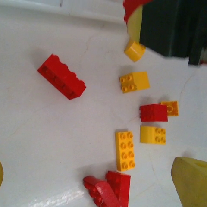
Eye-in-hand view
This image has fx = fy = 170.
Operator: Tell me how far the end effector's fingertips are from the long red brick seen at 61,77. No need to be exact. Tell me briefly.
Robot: Roughly 6 inches.
